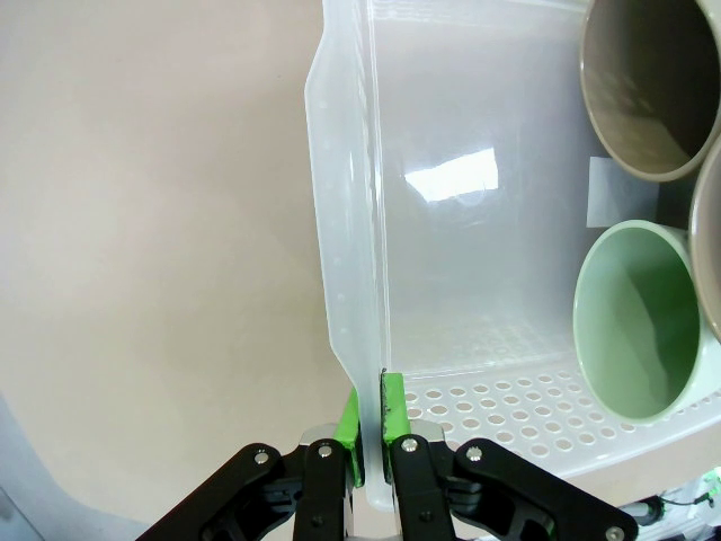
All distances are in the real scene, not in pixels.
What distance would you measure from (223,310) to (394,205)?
122 mm

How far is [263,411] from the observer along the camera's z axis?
0.861 feet

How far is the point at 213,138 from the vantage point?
0.654ft

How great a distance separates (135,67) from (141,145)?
0.047 metres

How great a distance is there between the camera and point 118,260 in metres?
0.230

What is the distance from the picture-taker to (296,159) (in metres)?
0.201

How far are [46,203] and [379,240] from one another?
0.754 ft

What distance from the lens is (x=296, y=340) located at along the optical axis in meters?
0.239

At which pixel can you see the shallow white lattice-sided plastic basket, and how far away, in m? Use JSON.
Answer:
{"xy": [348, 283], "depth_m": 0.106}

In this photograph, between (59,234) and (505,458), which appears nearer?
(505,458)

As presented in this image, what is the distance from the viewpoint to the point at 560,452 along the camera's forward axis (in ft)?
0.478

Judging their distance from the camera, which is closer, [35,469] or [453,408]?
[453,408]

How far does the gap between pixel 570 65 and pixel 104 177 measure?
26.7 cm

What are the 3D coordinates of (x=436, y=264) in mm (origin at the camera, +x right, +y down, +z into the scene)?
(38, -6, 199)

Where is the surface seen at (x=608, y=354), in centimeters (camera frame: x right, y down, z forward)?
(11.5, 3.6, 16.2)

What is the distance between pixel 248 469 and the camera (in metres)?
0.091

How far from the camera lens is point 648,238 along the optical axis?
14.4 cm

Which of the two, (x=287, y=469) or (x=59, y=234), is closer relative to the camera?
(x=287, y=469)
